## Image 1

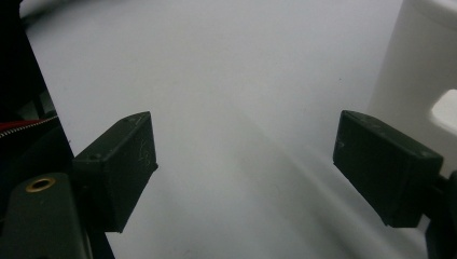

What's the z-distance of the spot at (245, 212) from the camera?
13.5 centimeters.
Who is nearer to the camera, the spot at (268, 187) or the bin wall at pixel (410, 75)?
The bin wall at pixel (410, 75).
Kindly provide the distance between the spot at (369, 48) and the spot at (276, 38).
6.9 centimeters.
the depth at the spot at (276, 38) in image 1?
19.4 centimeters.
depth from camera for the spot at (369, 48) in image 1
16.5 centimeters.
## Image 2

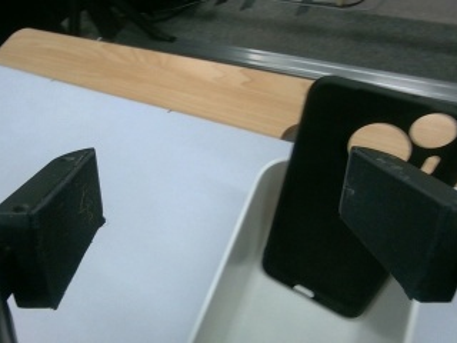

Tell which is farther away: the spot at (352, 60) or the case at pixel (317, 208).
The spot at (352, 60).
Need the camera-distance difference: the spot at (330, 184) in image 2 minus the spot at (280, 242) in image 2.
-4.3 centimeters.
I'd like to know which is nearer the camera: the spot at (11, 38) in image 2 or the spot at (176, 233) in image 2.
The spot at (176, 233) in image 2.
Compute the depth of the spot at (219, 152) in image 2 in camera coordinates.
32.4 centimeters.
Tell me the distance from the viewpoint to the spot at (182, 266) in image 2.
27.4 centimeters.
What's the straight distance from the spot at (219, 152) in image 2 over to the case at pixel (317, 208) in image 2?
15.3 centimeters.
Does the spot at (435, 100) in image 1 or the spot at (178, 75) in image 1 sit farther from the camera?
The spot at (178, 75) in image 1.
